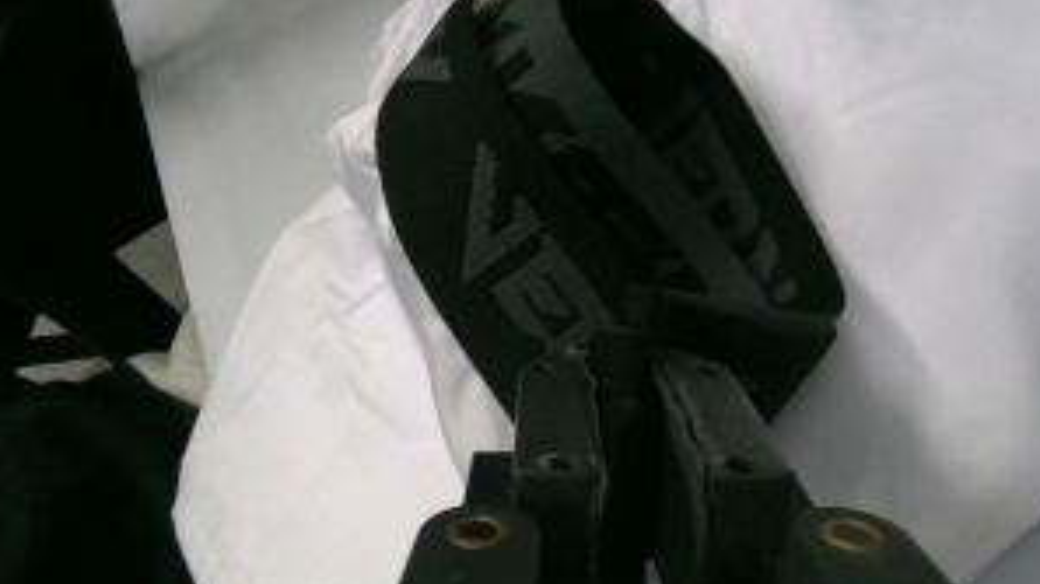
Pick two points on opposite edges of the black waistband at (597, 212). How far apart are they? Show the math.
True size ≈ 7.6 cm
Edges: (436, 301), (755, 125)
Apparent size = √((755 - 436)² + (301 - 125)²) = 364 px
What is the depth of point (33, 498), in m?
0.288
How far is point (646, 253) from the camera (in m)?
0.130
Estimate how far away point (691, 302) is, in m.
0.113
